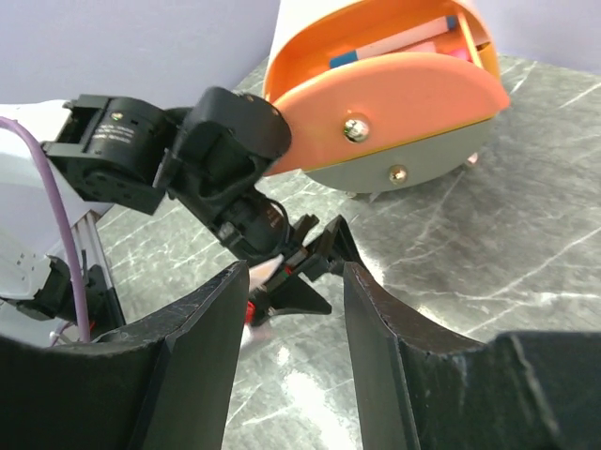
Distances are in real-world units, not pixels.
The Euclidean distance from the spot at x=367, y=174 to the spot at x=251, y=292 measures two hundred forty-seven millimetres.
Going straight from the spot at x=36, y=329 to the spot at x=189, y=322 covers eight hundred thirty-eight millimetres.
The depth at the spot at x=426, y=237 is four hundred forty-one millimetres.
The real-world distance between the spot at x=228, y=27 and the spot at x=580, y=153 is approximately seven hundred twenty-seven millimetres.
Of the spot at x=189, y=322 and the spot at x=228, y=27, the one farther from the camera is the spot at x=228, y=27.
The distance from the camera to the spot at x=580, y=153 comes out to four hundred eight millimetres.
Between the spot at x=251, y=292 and the spot at x=367, y=174, the object deeper in the scene is the spot at x=367, y=174.
